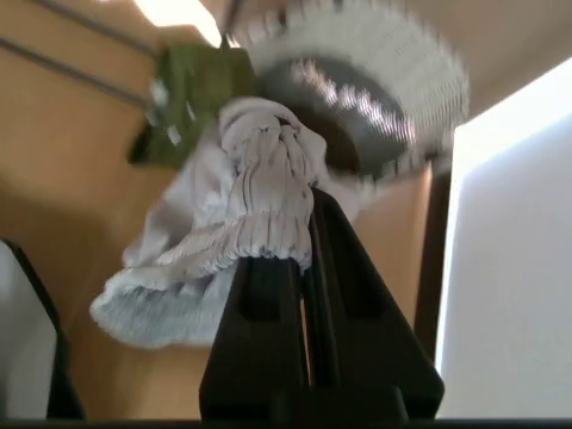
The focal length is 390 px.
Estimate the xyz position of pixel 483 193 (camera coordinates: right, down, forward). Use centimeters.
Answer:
(51.1, -5.4, 103.2)

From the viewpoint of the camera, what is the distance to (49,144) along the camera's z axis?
816 mm

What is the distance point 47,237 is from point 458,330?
3.096 ft

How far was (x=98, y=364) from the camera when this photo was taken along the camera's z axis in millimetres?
755

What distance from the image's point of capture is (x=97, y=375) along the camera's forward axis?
74.9 cm

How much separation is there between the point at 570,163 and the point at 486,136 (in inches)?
10.73

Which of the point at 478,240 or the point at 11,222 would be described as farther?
the point at 478,240

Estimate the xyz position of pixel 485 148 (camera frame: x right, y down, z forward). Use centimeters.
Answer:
(53.8, -17.9, 107.4)

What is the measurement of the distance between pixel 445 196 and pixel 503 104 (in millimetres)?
285

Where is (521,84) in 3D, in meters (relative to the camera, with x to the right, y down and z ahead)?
(0.597, -0.332, 1.012)

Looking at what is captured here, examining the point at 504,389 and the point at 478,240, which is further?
the point at 478,240

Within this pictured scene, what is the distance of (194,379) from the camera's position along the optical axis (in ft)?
2.658

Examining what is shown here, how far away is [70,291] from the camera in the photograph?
0.766 meters

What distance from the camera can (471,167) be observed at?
1106 millimetres

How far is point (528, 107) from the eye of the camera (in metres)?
0.986

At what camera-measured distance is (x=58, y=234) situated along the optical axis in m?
0.781

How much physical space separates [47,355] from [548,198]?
981 mm

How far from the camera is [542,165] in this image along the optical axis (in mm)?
899

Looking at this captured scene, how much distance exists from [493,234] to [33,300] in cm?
96.3

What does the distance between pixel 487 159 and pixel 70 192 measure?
1.031 m
